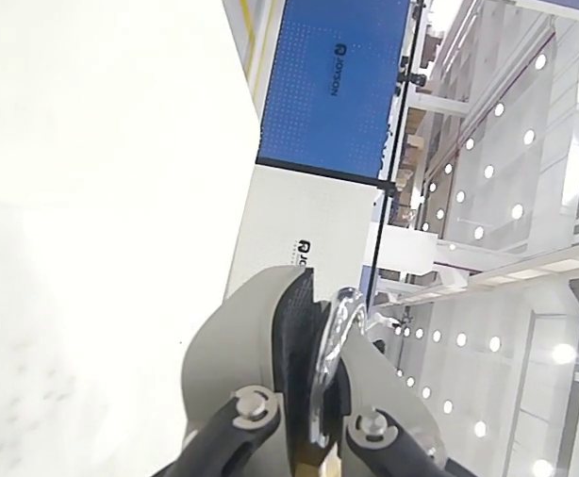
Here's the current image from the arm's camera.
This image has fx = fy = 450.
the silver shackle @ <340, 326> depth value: 11 centimetres.
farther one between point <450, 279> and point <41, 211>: Point <450, 279>.
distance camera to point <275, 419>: 8 centimetres.
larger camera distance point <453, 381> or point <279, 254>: Point <453, 381>.
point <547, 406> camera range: 444 centimetres.
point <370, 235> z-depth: 319 centimetres.
